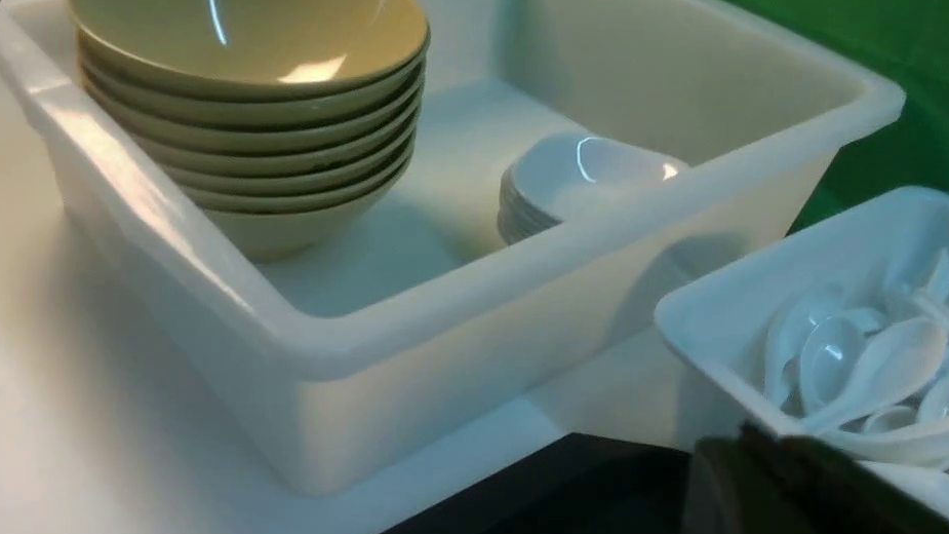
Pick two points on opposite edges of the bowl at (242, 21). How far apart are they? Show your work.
Physical size: about 22.7 cm
Edge pixels: (69, 11), (426, 28)
Apparent size = sqrt((426 - 69)^2 + (28 - 11)^2) = 357 px
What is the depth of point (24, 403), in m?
0.54
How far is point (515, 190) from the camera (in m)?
0.64
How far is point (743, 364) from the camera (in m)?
0.57
